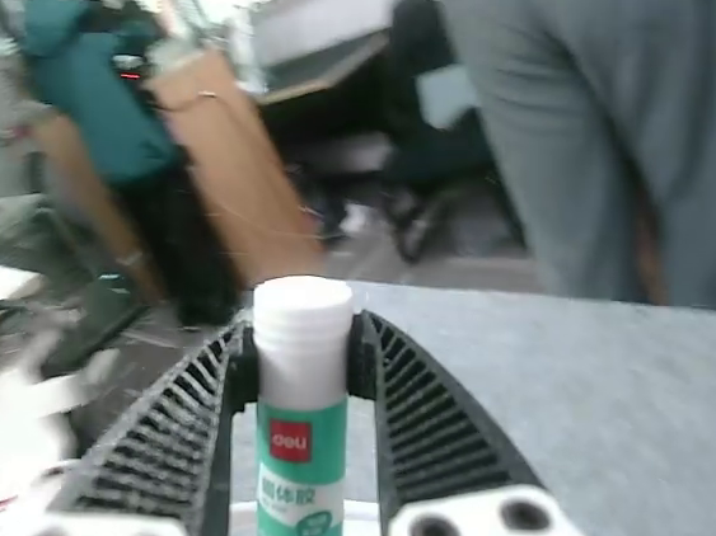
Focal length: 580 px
How much farther than the spot at <413, 382> is the spot at <338, 27> from the camera? Use centimeters. Use a full sentence.
Relative to the spot at <413, 382>, the spot at <338, 27> is further back by 221.0 centimeters.
How much farther than the glue stick at <300, 391> is the spot at <280, 210> from the camera? Use centimeters. Use a full sentence.
Relative to the glue stick at <300, 391>, the spot at <280, 210> is further back by 199.4 centimeters.
How much farther than the spot at <276, 529> is the spot at <265, 266> from the camera? Use centimeters. Use a full sentence.
Relative to the spot at <276, 529>, the spot at <265, 266> is further back by 207.0 centimeters.
How far away does the spot at <335, 357> sit from the point where this was shot? Use centimeters. Use a full sentence.
Relative to the camera, the spot at <335, 357> sits at a depth of 12.8 centimeters.
Work out how far the spot at <239, 407> is from the camera's viewpoint. Use centimeters. Use a full sentence.
Measured from the camera, the spot at <239, 407> is 12.2 centimeters away.
Estimate how far the spot at <413, 382> lies from the glue stick at <300, 391> in the physical scene. Use centimeters. Use a full sentence.
From the glue stick at <300, 391> to the spot at <413, 382> it is 2.8 centimeters.
